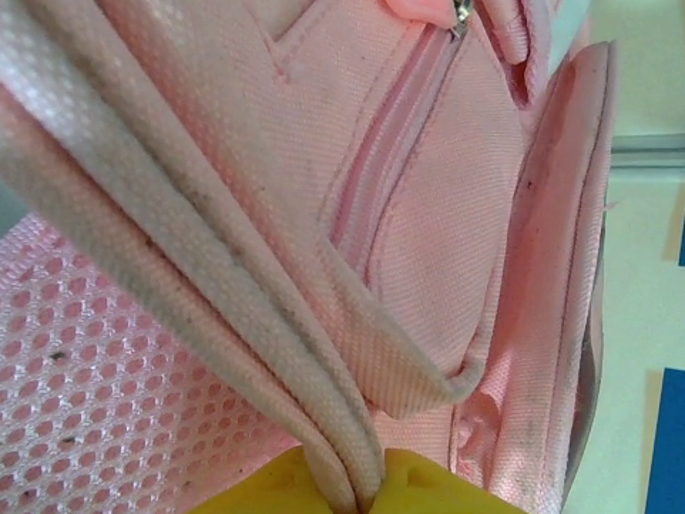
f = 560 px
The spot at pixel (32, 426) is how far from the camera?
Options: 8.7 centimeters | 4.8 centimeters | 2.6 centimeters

8.7 centimeters

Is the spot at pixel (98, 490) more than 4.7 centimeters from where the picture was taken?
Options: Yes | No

Yes

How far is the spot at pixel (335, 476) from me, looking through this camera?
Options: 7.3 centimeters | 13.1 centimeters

7.3 centimeters

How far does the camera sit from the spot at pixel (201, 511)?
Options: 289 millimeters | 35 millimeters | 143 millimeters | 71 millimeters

71 millimeters

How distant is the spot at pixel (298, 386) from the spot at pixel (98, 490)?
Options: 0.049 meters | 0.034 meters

0.049 meters

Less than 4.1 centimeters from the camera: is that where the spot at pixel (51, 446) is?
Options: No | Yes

No

